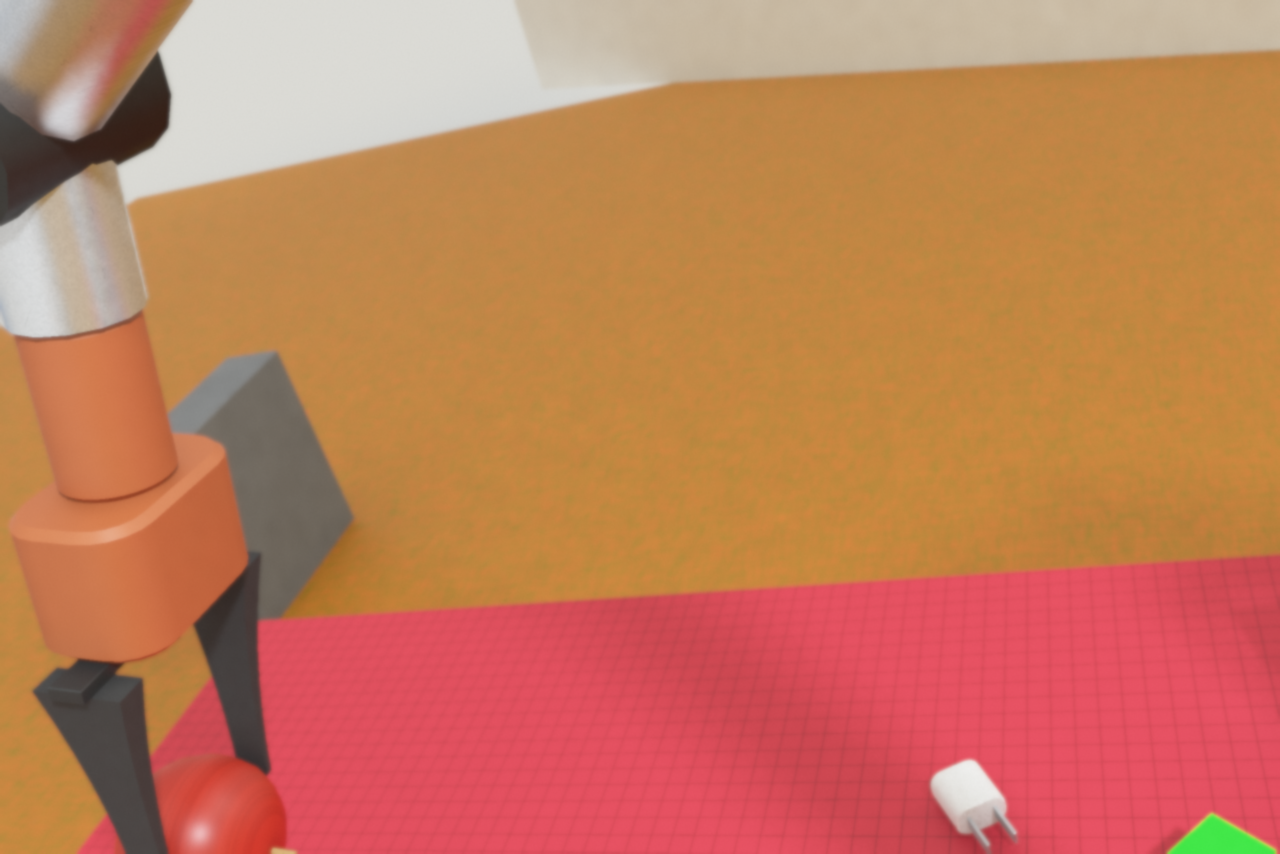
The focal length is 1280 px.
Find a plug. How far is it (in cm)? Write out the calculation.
Location: (971, 800)
Edges: (954, 824), (998, 793)
Size in the image = sqrt((998 - 954)^2 + (824 - 793)^2) = 54 px
Real size: about 2.4 cm
Distance from the camera = focal length * real size / size in the image = 1280 * 2.4 / 54 = 56.9 cm
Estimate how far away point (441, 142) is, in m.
5.17
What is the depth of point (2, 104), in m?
0.36
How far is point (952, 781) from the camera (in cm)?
57.0
